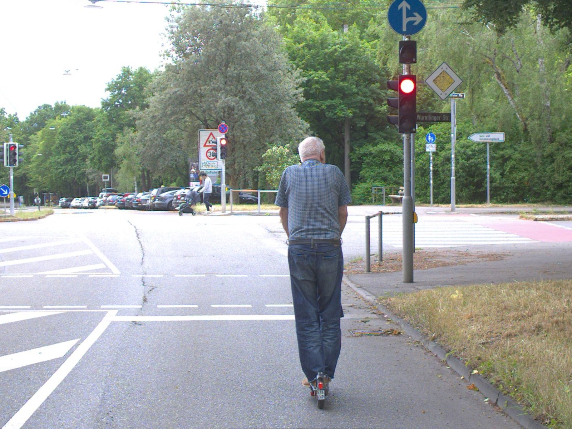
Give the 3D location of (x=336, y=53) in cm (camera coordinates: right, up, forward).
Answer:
(280, 876, 6724)

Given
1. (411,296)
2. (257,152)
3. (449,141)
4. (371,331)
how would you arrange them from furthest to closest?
(257,152) > (449,141) > (411,296) > (371,331)

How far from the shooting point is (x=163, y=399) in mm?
9010

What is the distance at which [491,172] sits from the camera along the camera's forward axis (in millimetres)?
49786

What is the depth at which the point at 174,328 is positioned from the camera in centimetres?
1340

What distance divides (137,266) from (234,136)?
37341 mm

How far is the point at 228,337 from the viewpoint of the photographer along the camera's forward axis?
1264 centimetres

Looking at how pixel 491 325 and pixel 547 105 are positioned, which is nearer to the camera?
pixel 491 325

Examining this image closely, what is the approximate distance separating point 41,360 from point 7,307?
180 inches

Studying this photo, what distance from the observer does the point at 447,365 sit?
35.5 feet

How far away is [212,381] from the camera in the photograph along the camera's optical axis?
387 inches

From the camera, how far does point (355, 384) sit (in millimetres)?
9735

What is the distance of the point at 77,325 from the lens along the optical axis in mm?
13607

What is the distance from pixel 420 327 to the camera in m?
12.9

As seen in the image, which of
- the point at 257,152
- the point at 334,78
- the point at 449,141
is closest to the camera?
the point at 449,141

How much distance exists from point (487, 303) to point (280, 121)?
1869 inches

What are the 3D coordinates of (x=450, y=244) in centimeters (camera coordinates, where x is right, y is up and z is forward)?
(394, -71, 2929)

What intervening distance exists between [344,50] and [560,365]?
192 ft

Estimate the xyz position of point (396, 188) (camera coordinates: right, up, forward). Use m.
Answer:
(5.88, 1.37, 65.37)

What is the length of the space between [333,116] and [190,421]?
63214 millimetres

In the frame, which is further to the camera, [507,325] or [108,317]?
[108,317]

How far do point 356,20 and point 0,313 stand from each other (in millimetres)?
64315

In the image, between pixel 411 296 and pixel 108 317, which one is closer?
pixel 108 317
